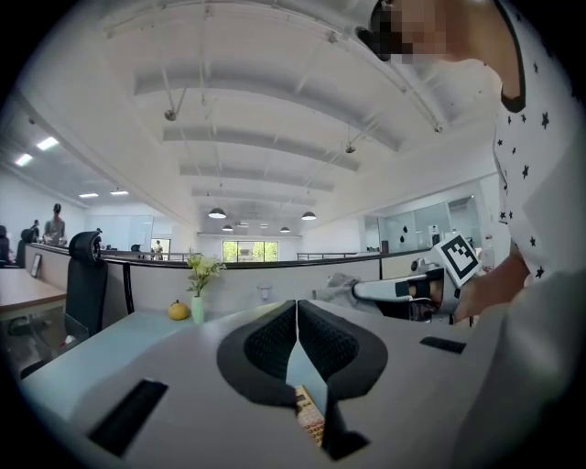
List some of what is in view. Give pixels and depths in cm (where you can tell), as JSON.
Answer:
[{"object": "calculator", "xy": [310, 424]}, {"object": "cloth", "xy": [338, 292], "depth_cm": 19.4}]

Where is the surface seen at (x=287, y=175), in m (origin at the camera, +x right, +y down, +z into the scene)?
(-0.214, -1.983, 4.559)

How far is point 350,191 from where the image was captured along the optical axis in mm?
4589

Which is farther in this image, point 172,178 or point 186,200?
point 186,200

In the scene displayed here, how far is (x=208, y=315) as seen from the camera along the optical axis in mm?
564

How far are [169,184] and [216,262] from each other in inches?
165.76

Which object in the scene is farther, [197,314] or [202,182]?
[202,182]

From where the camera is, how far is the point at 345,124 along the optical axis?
220.5 centimetres

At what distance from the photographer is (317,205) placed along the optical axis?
20.161 feet

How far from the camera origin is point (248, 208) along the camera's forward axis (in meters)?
5.891

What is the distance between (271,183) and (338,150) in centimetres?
245.1

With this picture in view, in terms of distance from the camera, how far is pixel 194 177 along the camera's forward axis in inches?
148.09

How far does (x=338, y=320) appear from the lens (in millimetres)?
70

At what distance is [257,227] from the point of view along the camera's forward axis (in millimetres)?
5714

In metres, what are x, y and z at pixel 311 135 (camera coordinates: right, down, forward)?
(0.442, -2.333, 2.880)

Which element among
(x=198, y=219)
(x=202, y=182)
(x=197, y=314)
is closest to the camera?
(x=197, y=314)

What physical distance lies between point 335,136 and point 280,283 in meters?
3.549

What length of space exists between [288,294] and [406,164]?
409.9 cm
